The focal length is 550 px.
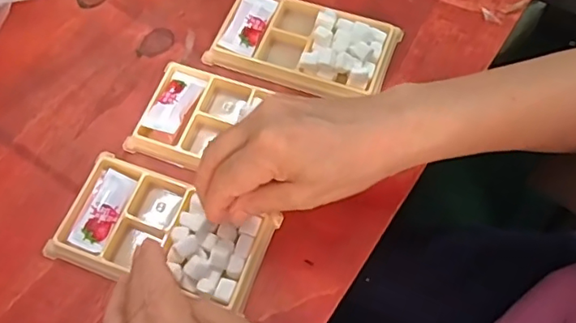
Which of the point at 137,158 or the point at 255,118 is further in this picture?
the point at 137,158

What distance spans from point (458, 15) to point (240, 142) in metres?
0.237

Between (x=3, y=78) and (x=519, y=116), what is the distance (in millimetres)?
371

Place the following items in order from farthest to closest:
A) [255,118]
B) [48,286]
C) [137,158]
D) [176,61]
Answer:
[176,61] → [137,158] → [48,286] → [255,118]

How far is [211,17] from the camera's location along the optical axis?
17.68 inches

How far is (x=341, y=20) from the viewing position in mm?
432

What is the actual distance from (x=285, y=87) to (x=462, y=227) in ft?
0.634

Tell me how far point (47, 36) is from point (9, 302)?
0.214m

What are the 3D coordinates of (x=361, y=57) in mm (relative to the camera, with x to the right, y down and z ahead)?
(55, -77, 412)

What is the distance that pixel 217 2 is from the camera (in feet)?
1.497

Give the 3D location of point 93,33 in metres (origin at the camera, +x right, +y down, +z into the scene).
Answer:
(-0.158, -0.104, 0.442)

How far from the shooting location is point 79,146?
1.308ft

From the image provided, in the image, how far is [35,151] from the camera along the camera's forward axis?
0.396 m

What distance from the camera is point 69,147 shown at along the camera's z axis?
0.398 metres

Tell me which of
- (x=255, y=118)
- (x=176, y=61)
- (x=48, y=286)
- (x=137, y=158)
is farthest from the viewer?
(x=176, y=61)

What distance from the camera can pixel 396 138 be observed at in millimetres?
305

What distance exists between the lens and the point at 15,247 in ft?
1.199

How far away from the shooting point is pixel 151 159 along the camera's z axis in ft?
1.291

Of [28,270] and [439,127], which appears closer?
[439,127]

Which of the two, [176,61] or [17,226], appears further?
[176,61]

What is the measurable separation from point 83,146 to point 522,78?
0.298 metres

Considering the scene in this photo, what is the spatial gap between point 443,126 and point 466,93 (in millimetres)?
28

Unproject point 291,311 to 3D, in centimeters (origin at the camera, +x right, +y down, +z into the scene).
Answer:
(0.2, 9.4, 34.8)
